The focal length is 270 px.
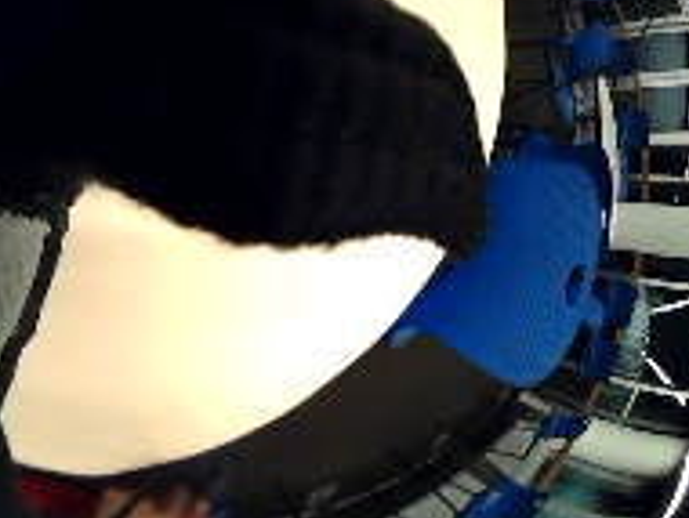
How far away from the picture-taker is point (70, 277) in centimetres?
9.8

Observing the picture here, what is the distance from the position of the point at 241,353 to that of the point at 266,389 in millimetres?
40

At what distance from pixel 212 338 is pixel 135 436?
10.0 centimetres

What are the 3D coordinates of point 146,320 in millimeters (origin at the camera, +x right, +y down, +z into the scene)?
(-108, 39, 128)

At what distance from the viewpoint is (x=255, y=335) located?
0.554 feet

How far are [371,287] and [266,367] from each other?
0.321ft

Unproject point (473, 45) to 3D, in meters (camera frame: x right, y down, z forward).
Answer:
(0.163, -0.237, 0.247)

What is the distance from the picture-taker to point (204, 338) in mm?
149

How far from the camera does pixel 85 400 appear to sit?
113 mm

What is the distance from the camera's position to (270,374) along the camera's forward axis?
183 millimetres

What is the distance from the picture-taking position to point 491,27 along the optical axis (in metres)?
0.267

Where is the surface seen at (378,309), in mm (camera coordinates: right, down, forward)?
(29, 42, 230)

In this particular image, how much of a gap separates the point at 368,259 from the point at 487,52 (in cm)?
30.7

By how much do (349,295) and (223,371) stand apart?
103 millimetres

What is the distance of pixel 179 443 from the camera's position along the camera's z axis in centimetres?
15.8

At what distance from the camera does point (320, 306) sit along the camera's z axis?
193 millimetres

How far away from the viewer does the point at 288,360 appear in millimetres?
189
